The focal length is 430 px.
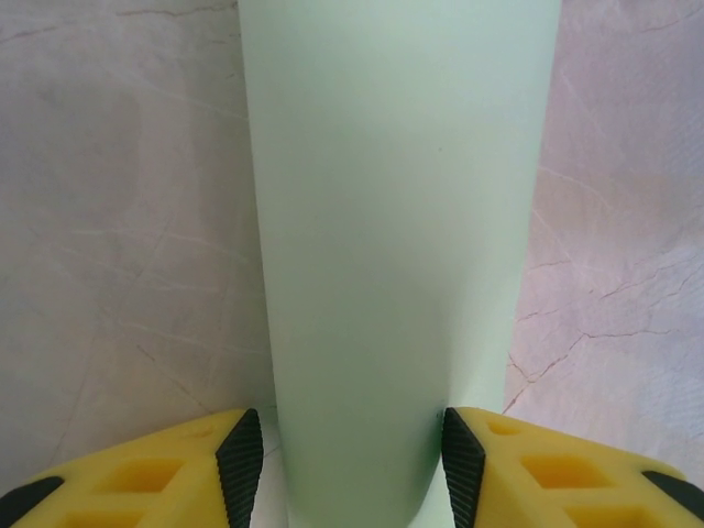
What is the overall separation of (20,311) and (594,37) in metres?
0.16

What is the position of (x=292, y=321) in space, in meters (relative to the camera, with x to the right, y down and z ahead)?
(-0.010, 0.011, 0.082)

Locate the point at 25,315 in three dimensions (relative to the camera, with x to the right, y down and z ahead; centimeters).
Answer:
(-5.0, 0.8, 6.6)

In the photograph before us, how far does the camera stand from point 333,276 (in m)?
0.08

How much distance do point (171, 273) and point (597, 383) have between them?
18.5 cm

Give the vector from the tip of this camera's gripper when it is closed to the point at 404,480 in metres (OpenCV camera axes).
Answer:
(0.013, 0.015, 0.008)

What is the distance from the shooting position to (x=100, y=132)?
67mm

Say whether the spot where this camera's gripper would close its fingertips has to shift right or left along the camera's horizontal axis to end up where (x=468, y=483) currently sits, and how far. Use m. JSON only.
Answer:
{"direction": "right", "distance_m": 0.021}

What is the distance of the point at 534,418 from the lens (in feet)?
0.53

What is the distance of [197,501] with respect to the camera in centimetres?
6.0

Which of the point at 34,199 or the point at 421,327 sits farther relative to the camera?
the point at 421,327

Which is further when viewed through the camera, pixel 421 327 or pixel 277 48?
pixel 421 327

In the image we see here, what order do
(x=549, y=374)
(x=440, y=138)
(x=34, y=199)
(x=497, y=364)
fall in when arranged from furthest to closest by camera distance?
(x=549, y=374), (x=497, y=364), (x=440, y=138), (x=34, y=199)

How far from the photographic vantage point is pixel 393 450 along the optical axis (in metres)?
0.10

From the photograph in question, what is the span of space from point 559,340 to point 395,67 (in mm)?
126

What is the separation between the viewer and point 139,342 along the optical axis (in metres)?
0.08

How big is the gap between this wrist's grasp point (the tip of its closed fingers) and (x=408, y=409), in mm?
14

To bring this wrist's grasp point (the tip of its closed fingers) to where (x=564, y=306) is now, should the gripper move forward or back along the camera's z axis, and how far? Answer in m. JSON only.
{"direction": "forward", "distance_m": 0.064}

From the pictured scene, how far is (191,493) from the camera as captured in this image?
59 millimetres

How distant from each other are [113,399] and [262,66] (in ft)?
0.21

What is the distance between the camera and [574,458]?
0.07 metres

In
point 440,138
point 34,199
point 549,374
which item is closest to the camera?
point 34,199

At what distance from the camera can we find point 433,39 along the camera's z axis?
80 mm

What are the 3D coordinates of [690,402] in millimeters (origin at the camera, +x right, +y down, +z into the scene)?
(214, 85, 265)

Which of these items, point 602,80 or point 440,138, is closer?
point 440,138

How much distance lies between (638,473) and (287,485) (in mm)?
69

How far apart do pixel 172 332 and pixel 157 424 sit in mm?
18
